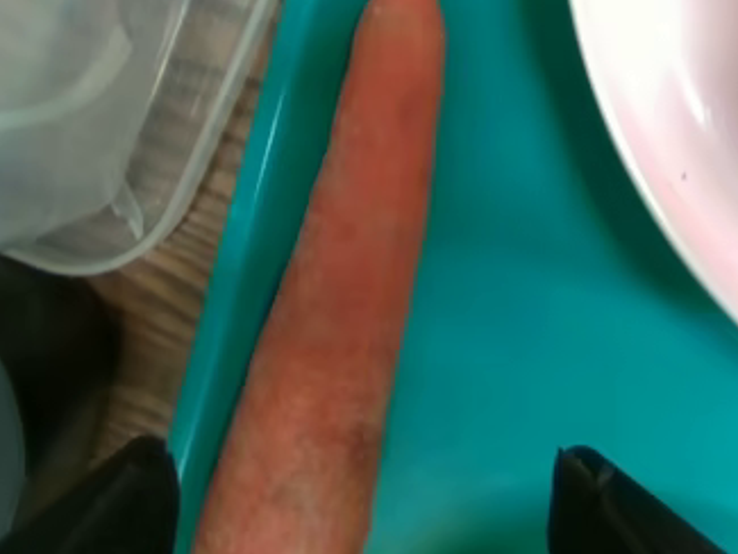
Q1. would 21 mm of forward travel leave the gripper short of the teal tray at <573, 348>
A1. yes

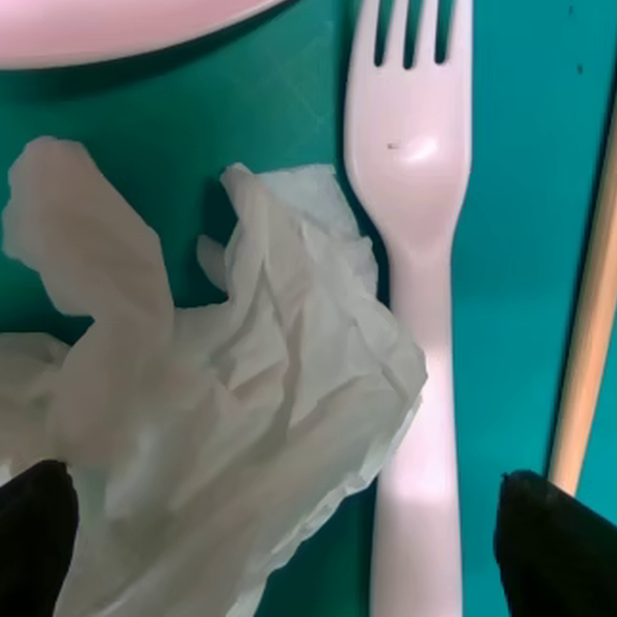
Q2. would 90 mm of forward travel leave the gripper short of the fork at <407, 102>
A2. no

